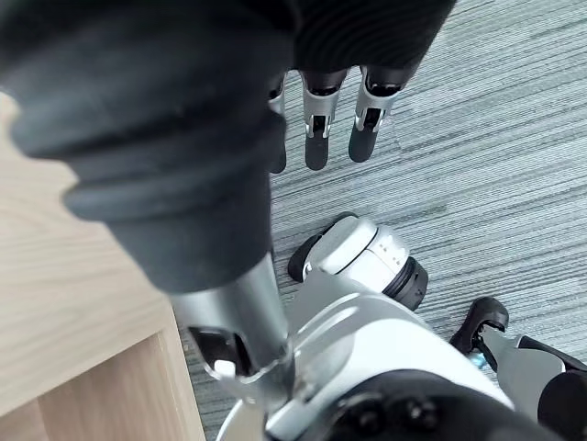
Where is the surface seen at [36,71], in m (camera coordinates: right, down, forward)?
(-0.035, -0.023, 0.039)

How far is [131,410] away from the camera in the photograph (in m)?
0.619

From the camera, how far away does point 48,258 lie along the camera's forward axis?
1.364 feet

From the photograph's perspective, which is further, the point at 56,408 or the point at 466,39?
the point at 56,408

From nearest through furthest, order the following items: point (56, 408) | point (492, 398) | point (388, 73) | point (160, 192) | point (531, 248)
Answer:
1. point (160, 192)
2. point (492, 398)
3. point (388, 73)
4. point (531, 248)
5. point (56, 408)

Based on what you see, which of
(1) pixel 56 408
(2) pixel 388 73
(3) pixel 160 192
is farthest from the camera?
(1) pixel 56 408

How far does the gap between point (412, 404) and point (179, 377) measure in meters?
0.689

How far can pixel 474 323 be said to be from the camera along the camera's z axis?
0.512m

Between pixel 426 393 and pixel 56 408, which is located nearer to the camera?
pixel 426 393

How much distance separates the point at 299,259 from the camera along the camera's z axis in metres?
0.594

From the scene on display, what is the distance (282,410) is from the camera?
88mm

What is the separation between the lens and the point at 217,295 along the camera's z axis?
0.199ft

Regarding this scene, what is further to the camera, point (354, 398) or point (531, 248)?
point (531, 248)

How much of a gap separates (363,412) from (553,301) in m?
0.674

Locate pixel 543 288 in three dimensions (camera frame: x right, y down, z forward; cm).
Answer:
(49.7, 11.2, 52.7)

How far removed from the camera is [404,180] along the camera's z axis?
1.861 ft

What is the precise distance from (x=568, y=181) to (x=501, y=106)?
0.189 metres

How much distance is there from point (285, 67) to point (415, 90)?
62.3 cm

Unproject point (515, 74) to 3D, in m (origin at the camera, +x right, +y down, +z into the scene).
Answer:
(0.445, -0.300, 0.529)

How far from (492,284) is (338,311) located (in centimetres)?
57.4

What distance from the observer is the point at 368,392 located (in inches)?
3.19

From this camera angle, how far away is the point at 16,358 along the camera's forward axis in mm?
340

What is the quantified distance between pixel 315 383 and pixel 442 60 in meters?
0.675
